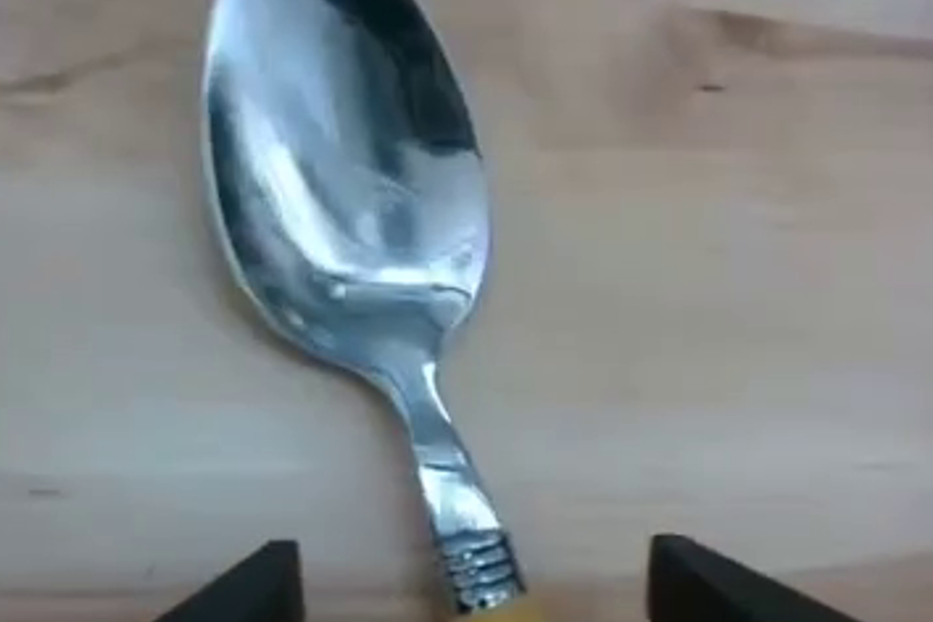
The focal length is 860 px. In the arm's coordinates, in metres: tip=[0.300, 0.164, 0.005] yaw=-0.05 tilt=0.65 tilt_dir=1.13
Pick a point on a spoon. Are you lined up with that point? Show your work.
Spoon: pixel (343, 154)
Going straight down, the gripper lands at: (457, 581)
Error right in the image ≈ -0.019 m
Error up in the image ≈ 0.056 m
Image right, in the arm's axes = (cos(yaw), sin(yaw)) = (cos(-0.05), sin(-0.05)) = (0.999, -0.050)
Image up, in the arm's axes = (-sin(yaw), cos(yaw)) = (0.050, 0.999)
Move = error right × image right + error up × image up = -0.019 × (0.999, -0.050) + 0.056 × (0.050, 0.999) = (-0.016, 0.057) m
New position = tip + move = (0.300, 0.164) + (-0.016, 0.057) = (0.284, 0.221) m
Length of the move = √((-0.016)² + 0.057²) = 0.059 m
Lined up (within 0.02 m)? 0.059 ≥ 0.02, so no
